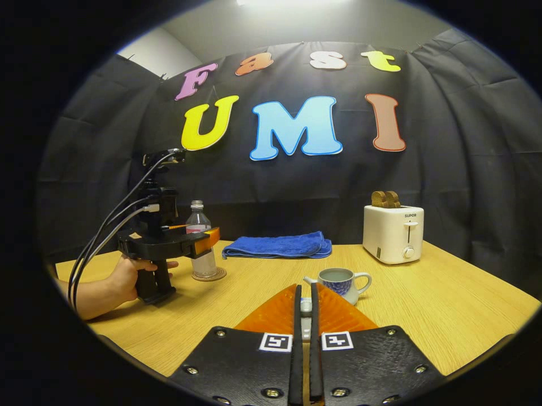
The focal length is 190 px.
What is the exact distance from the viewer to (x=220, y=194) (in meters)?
0.742

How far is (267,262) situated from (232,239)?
297 millimetres

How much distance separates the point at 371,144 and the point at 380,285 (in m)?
0.565

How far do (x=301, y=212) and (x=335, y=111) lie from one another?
0.482 m

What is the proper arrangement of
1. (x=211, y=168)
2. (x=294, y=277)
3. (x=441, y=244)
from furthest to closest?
1. (x=211, y=168)
2. (x=441, y=244)
3. (x=294, y=277)

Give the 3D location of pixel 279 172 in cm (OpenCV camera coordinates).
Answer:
(3.1, -13.1, 66.9)

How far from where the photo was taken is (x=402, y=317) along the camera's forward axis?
0.518 ft

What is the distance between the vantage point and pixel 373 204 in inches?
19.91

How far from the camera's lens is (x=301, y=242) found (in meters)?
0.577

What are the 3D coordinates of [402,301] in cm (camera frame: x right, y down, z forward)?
(20.9, 19.0, 19.7)

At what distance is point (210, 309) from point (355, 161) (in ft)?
2.180

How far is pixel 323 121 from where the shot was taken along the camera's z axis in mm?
622

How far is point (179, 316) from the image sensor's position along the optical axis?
215 mm

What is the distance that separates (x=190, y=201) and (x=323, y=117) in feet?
2.302

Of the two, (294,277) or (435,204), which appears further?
(435,204)

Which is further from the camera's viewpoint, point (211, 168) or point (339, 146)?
point (211, 168)

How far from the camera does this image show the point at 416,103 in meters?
0.498

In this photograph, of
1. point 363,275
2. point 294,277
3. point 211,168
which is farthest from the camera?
point 211,168

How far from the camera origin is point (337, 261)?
1.499 feet

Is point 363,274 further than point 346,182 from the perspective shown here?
No

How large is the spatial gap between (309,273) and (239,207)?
0.429 meters

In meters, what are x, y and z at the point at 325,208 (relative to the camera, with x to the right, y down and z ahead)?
(0.197, 0.022, 0.631)

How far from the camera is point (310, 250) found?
0.508 metres
